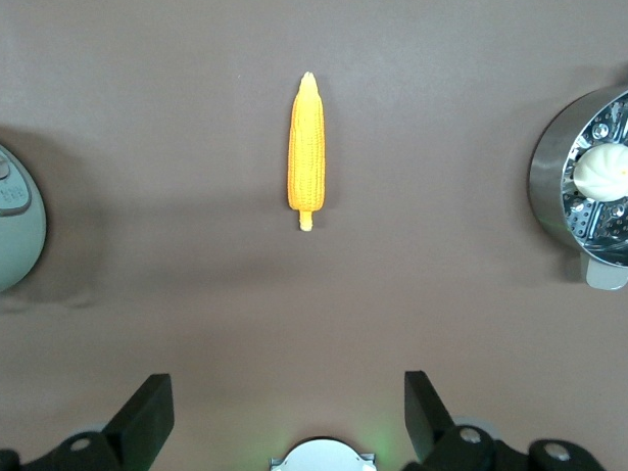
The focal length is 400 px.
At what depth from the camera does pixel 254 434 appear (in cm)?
68.1

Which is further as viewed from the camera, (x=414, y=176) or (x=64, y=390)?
(x=64, y=390)

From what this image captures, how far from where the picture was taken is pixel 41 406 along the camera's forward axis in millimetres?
665

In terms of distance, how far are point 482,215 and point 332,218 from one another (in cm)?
22.0

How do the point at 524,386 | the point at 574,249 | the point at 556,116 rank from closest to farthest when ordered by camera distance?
1. the point at 556,116
2. the point at 574,249
3. the point at 524,386

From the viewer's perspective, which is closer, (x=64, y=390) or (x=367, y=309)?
(x=367, y=309)

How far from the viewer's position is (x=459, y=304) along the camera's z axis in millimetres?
615

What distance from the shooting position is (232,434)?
26.82 inches

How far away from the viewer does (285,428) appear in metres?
0.677

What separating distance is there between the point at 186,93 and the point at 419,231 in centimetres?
38.1

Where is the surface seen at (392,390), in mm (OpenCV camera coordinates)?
(131, 259, 657)

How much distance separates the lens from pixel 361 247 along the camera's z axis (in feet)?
1.936

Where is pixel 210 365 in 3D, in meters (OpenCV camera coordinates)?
(-0.168, 0.211, 0.644)

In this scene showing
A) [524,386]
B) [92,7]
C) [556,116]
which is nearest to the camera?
[92,7]

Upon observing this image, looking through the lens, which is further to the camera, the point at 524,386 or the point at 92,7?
the point at 524,386

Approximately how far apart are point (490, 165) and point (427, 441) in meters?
0.514

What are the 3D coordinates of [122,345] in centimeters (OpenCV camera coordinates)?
(-30.9, 17.8, 63.5)

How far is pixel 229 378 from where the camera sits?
0.651 m

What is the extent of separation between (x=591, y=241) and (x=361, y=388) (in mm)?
418

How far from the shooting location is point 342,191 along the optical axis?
0.568 m

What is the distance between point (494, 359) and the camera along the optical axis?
0.641 meters

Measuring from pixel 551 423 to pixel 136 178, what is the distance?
2.580 ft

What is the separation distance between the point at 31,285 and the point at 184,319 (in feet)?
0.783
